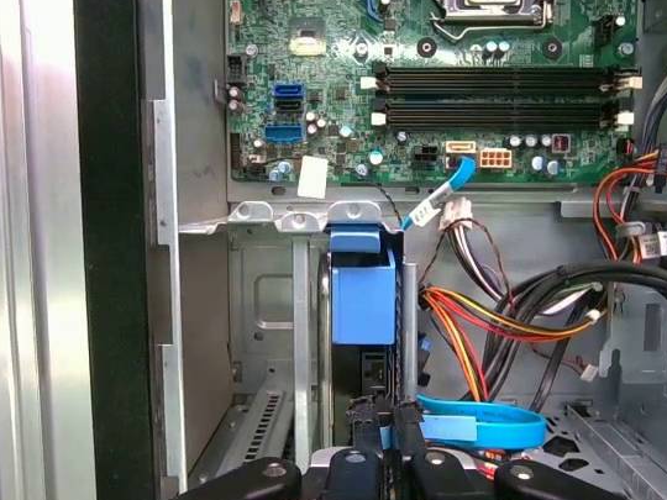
By my estimate, the disk at x=361, y=294 is 0.164m from the camera.
Measured from the camera, pixel x=630, y=396 sits behind pixel x=508, y=485 by 0.196m.
With pixel x=110, y=251 set to zero depth, pixel x=185, y=169 sits at 0.091m.
Measured from the camera, pixel x=579, y=188 is 0.302m away.
